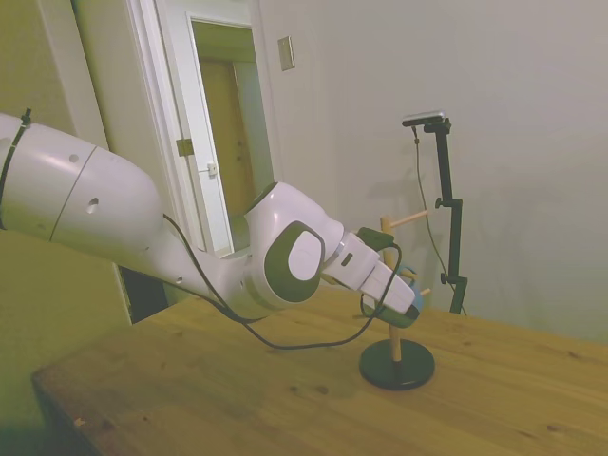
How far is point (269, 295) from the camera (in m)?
0.464
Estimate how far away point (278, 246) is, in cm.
47.1
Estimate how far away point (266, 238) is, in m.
0.486
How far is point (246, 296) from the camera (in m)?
0.498
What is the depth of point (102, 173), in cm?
36.8
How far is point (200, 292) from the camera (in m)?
0.531
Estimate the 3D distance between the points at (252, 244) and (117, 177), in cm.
18.5
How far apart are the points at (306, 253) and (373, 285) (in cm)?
10.8
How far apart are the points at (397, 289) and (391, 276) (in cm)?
1.9
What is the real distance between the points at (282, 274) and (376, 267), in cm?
14.3
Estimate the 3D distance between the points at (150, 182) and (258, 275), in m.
0.165
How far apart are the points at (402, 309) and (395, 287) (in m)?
0.033
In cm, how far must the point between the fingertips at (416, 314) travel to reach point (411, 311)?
2.4
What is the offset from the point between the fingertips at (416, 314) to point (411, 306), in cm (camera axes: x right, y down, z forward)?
-1.4, -1.9, -2.0
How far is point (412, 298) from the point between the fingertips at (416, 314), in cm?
14.4
